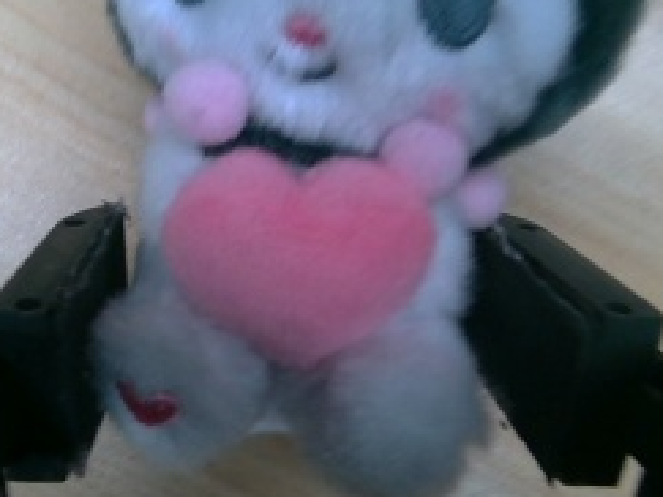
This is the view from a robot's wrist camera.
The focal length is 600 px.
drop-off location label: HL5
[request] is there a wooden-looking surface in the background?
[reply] yes, there's a light wood-look surface behind everything.
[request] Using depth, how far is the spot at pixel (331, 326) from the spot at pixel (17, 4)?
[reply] Roughly 0.087 m.
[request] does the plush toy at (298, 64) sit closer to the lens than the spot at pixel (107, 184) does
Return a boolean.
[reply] true
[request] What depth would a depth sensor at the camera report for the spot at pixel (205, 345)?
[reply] Approximately 0.068 m.
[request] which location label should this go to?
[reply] it goes to HL5
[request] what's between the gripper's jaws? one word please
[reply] plushie
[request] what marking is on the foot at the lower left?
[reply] it has a small red heart on it.
